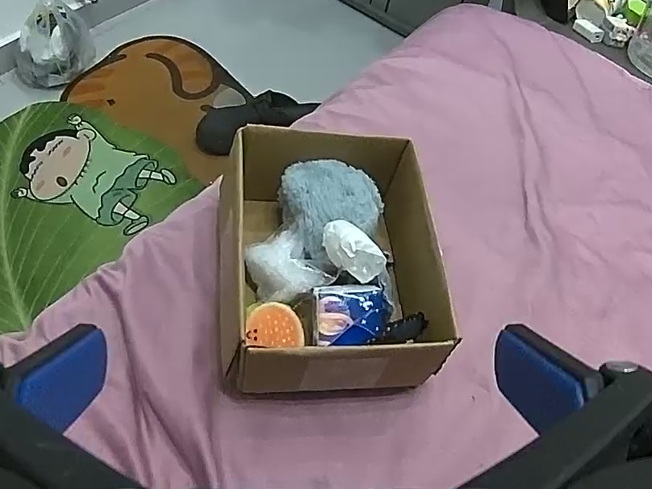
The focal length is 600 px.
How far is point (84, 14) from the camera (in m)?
1.431
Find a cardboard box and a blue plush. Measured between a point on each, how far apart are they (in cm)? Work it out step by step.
Cardboard box: pixel (261, 148), depth ≈ 52.0 cm
Blue plush: pixel (319, 192), depth ≈ 49.2 cm
Gap across the image ≈ 6.2 cm
Depth gap = 52.0 - 49.2 = 2.8 cm
Distance = √(gap across the image² + depth gap²) = √(6.2² + 2.8²) = 6.8 cm
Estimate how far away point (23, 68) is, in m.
1.288
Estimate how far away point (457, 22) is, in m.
0.840
